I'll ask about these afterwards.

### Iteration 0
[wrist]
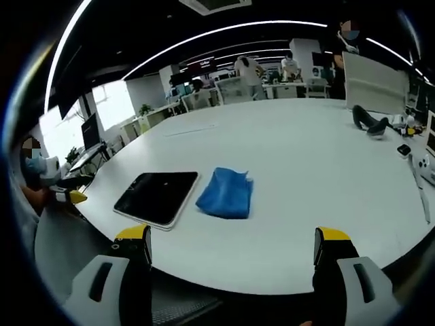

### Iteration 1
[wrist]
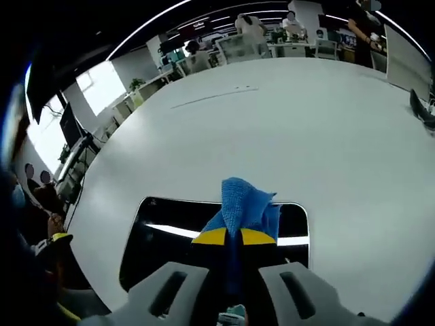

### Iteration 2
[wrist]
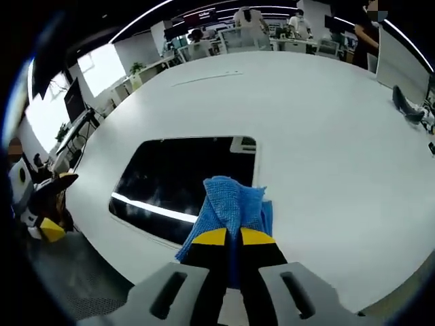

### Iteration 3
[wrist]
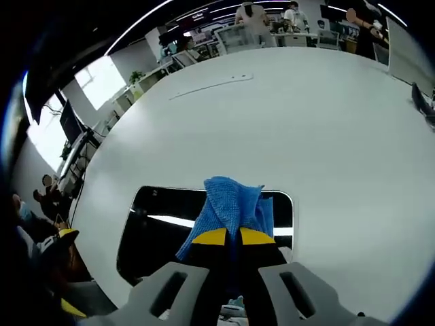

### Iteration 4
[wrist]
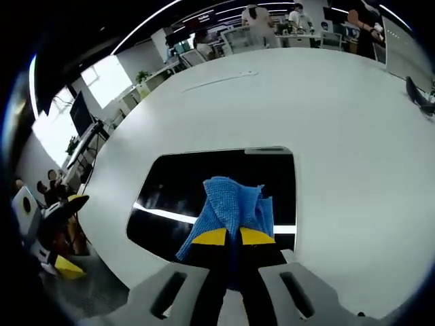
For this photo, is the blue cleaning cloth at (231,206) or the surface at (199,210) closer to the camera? The blue cleaning cloth at (231,206).
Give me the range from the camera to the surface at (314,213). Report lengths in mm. 117 millimeters.
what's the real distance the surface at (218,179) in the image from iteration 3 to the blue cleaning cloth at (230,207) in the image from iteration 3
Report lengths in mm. 29 millimeters.
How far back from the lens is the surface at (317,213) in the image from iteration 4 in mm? 116 millimeters.
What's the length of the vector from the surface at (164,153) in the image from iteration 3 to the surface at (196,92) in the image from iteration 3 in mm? 261 millimeters.
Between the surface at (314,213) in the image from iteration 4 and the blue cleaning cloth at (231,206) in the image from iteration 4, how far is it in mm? 86 millimeters.
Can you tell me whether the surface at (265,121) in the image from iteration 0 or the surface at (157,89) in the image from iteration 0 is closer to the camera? The surface at (265,121) in the image from iteration 0.
